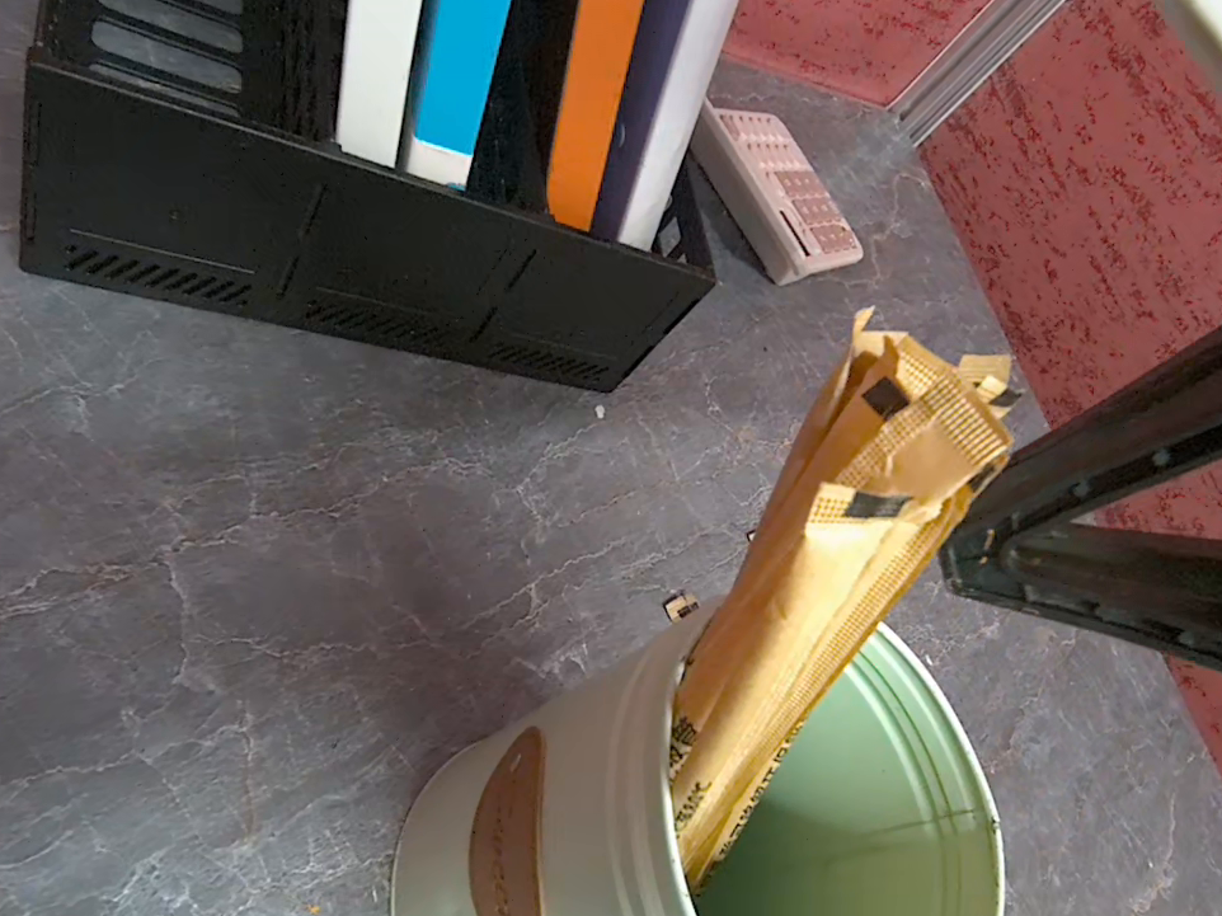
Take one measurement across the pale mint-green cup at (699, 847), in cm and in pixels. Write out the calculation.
Real size ≈ 17.5 cm
Edges: (404, 829), (1001, 867)
Size in pixels = sqrt((1001 - 404)^2 + (867 - 829)^2) = 598 px
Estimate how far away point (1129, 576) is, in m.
0.18
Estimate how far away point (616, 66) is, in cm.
28.9
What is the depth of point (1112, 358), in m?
0.72
